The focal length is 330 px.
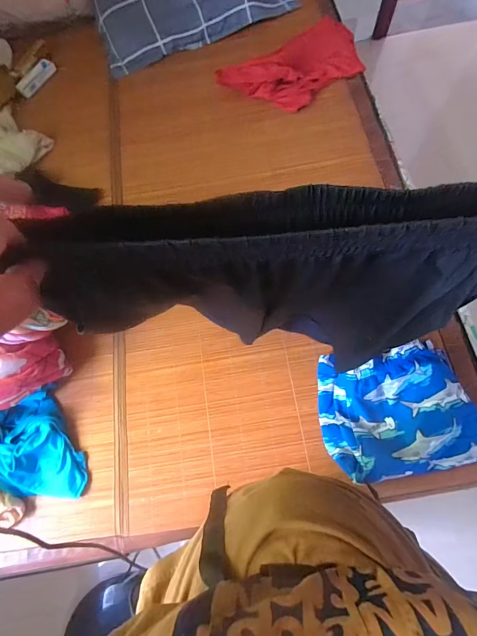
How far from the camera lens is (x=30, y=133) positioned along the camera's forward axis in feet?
2.965

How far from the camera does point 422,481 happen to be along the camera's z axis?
603 millimetres

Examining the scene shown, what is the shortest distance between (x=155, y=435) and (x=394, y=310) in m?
0.538

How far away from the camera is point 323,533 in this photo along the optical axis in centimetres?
27.3

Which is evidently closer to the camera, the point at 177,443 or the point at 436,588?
the point at 436,588

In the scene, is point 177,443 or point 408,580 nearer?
point 408,580

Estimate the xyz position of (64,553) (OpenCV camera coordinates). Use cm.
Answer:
(-31.9, 43.1, 60.6)

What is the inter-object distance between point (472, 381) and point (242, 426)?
1.502 ft

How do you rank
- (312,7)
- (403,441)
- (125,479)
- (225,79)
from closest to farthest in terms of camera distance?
(403,441), (125,479), (225,79), (312,7)

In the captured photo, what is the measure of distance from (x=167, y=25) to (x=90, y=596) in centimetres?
172.0

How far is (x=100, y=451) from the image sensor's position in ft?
2.175

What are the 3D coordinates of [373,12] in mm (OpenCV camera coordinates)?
(607, -1376, 1493)

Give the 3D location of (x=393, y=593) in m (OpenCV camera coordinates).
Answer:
(0.092, 0.164, 0.197)

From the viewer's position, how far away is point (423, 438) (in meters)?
0.569

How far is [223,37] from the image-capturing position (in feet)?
3.301

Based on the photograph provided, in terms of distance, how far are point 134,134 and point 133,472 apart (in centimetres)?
85.7

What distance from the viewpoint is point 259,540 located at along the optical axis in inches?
11.01

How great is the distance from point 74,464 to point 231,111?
0.952m

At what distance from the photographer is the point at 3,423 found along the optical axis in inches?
25.48

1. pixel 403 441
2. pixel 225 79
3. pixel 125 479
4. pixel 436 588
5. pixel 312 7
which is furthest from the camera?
pixel 312 7

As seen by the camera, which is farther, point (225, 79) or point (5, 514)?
point (225, 79)

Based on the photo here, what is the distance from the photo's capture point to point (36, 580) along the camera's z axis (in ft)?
3.874

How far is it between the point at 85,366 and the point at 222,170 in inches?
24.42
